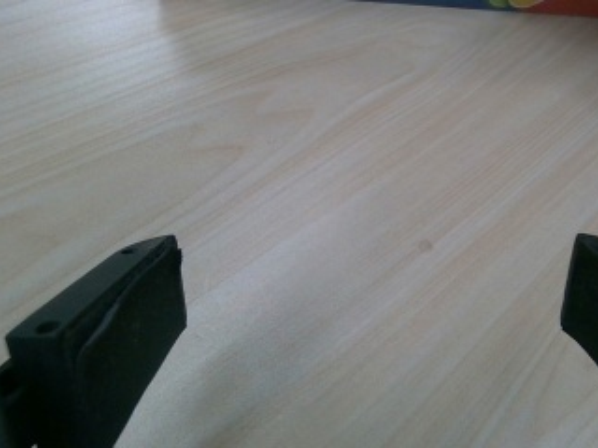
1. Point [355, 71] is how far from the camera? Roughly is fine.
0.22 metres
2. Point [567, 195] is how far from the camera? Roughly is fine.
0.20 metres
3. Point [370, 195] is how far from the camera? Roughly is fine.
0.18 metres
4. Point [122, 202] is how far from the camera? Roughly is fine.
0.17 metres
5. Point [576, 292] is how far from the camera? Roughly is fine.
0.09 metres
